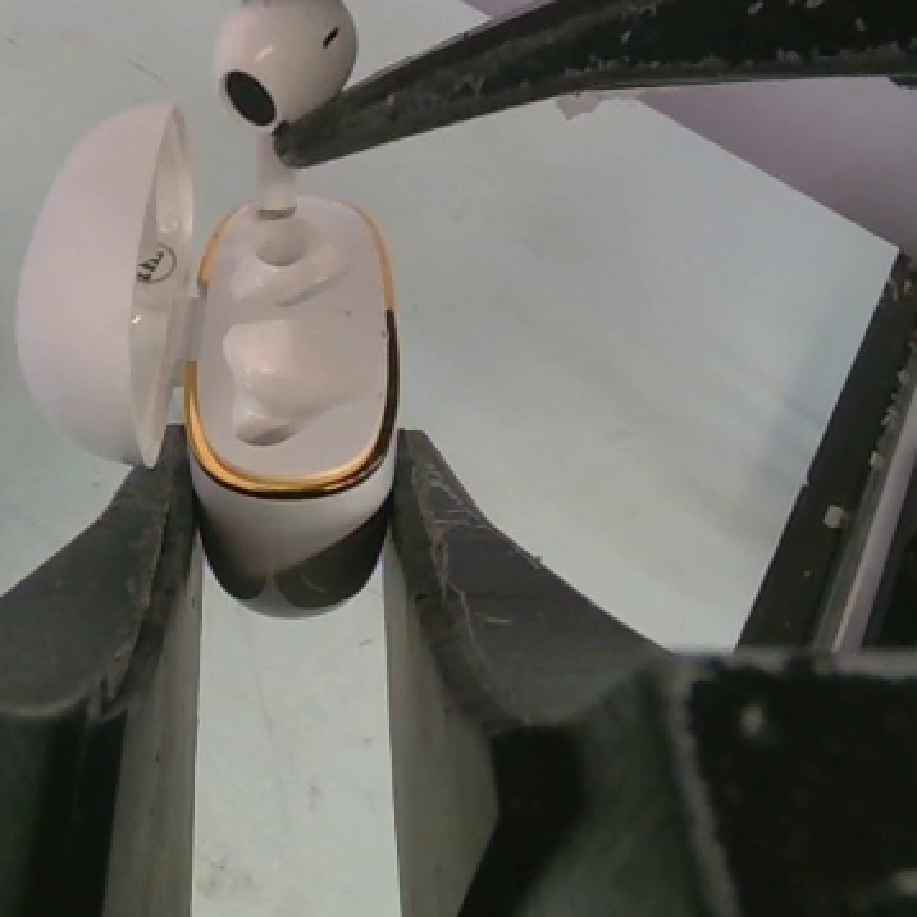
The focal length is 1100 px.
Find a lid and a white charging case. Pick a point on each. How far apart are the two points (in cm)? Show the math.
Lid: pixel (103, 293), depth ≈ 10.8 cm
White charging case: pixel (252, 331), depth ≈ 12.2 cm
Offset in the image plane ≈ 1.4 cm
Depth offset = 12.2 − 10.8 = 1.4 cm
Total distance = √(offset in the image plane² + depth offset²) = √(1.4² + 1.4²) = 2.0 cm
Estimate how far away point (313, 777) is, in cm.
34.6
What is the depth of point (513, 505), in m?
0.444
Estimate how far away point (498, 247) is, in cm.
56.2
